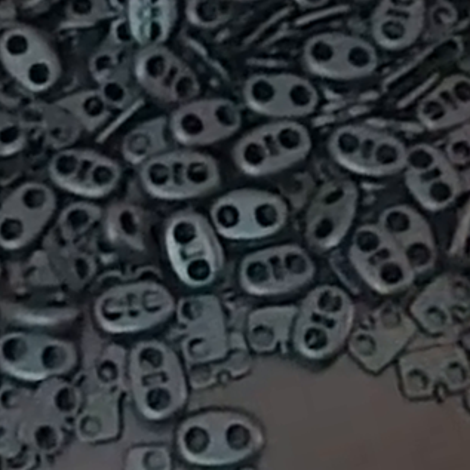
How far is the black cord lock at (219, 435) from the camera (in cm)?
29.5
